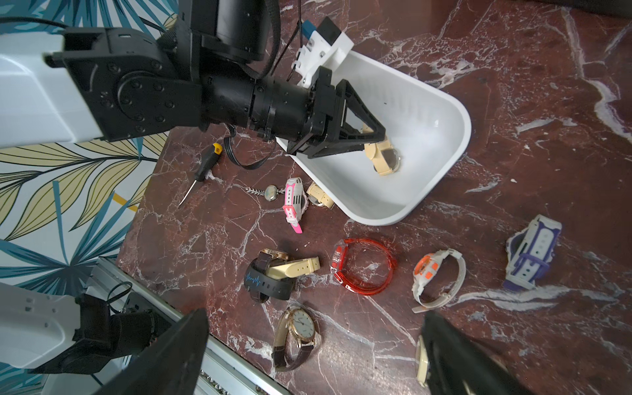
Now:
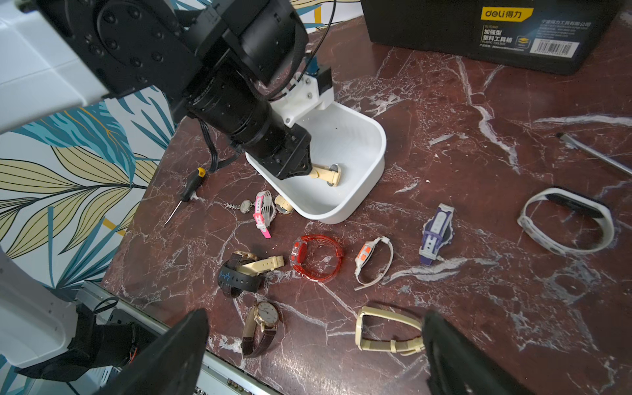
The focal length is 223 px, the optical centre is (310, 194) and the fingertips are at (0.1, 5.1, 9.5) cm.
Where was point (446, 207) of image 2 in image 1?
[549, 222]
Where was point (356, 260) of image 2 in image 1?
[418, 276]
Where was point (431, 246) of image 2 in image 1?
[529, 273]
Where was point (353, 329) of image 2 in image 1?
[410, 357]
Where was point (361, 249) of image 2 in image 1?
[423, 262]
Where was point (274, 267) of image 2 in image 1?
[309, 271]
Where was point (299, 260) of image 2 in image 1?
[340, 267]
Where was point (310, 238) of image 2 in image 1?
[354, 241]
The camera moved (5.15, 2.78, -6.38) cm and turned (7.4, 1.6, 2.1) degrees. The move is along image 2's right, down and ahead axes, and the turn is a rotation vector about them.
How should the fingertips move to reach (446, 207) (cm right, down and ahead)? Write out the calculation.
In image 1: (549, 222)
Lens distortion: small
Corrected for the turn = (549, 222) rotated by (-7.4, -1.6, -2.1) degrees = (542, 242)
Parallax in x = 542 - 446 = 96 px
Pixels from centre = 542 - 310 = 232 px
Depth = (focal length * move right - pixels from centre * move ahead) / parallax = (223 * 5.15 - 232 * (-6.38)) / 96 = (1148.45 - (-1480.16)) / 96 = 2628.61 / 96 = 27.4 cm
Right of the camera = (x - centre x) * depth / focal length = (446 - 310) * 27.4 / 223 = 16.7 cm
Down from the camera = (y - centre y) * depth / focal length = (207 - 194) * 27.4 / 223 = 1.6 cm
From the fingertips = (right, down, depth) - fingertips = (16.7, 1.6, 27.4) - (0.1, 5.1, 9.5) = (16.6, -3.5, 17.9) cm
Between the fingers? no
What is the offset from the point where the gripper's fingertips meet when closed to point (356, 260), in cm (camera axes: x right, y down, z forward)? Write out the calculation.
In image 1: (418, 276)
Lens distortion: small
Corrected for the turn = (418, 276) rotated by (-7.4, -1.6, -2.1) degrees = (420, 305)
Parallax in x = 420 - 356 = 64 px
Pixels from centre = 420 - 310 = 110 px
Depth = (focal length * move right - pixels from centre * move ahead) / parallax = (223 * 5.15 - 110 * (-6.38)) / 64 = (1148.45 - (-701.8)) / 64 = 1850.25 / 64 = 28.9 cm
Right of the camera ≈ 6.1 cm
Down from the camera ≈ 8.0 cm
From the fingertips = (right, down, depth) - fingertips = (6.1, 8.0, 28.9) - (0.1, 5.1, 9.5) = (6.0, 2.9, 19.4) cm
Between the fingers? no
